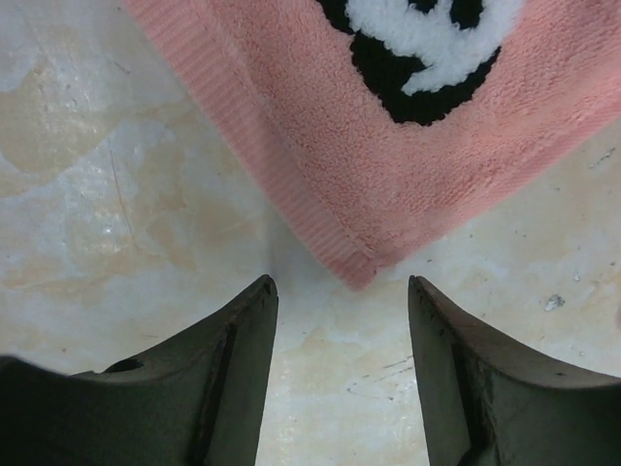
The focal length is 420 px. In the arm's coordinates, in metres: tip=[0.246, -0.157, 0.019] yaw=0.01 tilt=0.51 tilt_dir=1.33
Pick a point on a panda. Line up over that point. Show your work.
Panda: pixel (424, 48)
Going straight down, the gripper lands at: (338, 275)
Gap right in the picture ~ 0.023 m
Gap up in the picture ~ 0.078 m
Picture right, in the arm's axes = (cos(yaw), sin(yaw)) = (cos(0.01), sin(0.01)) = (1.000, 0.010)
Picture up, in the arm's axes = (-sin(yaw), cos(yaw)) = (-0.010, 1.000)
Move = gap right * picture right + gap up * picture up = 0.023 * (1.000, 0.010) + 0.078 * (-0.010, 1.000) = (0.022, 0.078) m
New position = tip + move = (0.246, -0.157) + (0.022, 0.078) = (0.268, -0.079) m
Distance to move = sqrt(0.022**2 + 0.078**2) = 0.081 m
Already lined up (within 0.02 m)? 0.081 >= 0.02, so no
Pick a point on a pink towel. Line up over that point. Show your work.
Pink towel: pixel (393, 107)
Going straight down, the gripper lands at: (338, 275)
Gap right in the picture ~ 0.016 m
Gap up in the picture ~ 0.062 m
Picture right, in the arm's axes = (cos(yaw), sin(yaw)) = (cos(0.01), sin(0.01)) = (1.000, 0.010)
Picture up, in the arm's axes = (-sin(yaw), cos(yaw)) = (-0.010, 1.000)
Move = gap right * picture right + gap up * picture up = 0.016 * (1.000, 0.010) + 0.062 * (-0.010, 1.000) = (0.015, 0.062) m
New position = tip + move = (0.246, -0.157) + (0.015, 0.062) = (0.261, -0.095) m
Distance to move = sqrt(0.015**2 + 0.062**2) = 0.064 m
Already lined up (within 0.02 m)? 0.064 >= 0.02, so no
